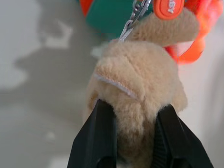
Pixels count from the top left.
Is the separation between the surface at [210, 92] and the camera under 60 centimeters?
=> Yes
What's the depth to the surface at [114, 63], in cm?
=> About 7.6 centimeters
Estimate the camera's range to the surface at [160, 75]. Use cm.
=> About 7.7 centimeters
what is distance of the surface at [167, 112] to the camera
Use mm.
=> About 72 millimeters
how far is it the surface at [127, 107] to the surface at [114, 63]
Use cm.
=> About 1.9 centimeters
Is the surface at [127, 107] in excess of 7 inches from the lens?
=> No
